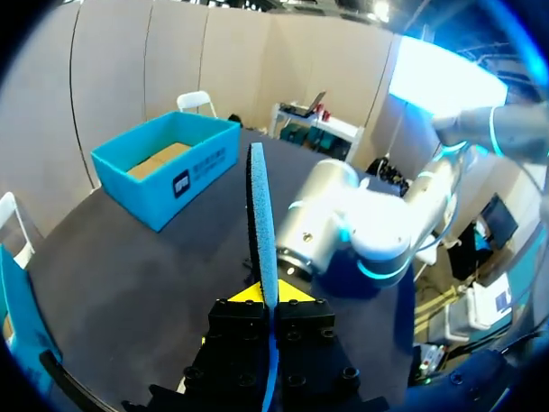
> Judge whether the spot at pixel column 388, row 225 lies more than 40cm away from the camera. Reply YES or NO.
NO
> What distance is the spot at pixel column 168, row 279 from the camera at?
about 30.2cm
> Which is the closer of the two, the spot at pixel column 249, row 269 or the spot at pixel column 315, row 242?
the spot at pixel column 315, row 242
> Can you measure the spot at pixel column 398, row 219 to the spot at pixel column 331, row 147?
about 147.0cm
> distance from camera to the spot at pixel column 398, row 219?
about 21.8cm
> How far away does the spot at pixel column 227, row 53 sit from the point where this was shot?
about 171.0cm
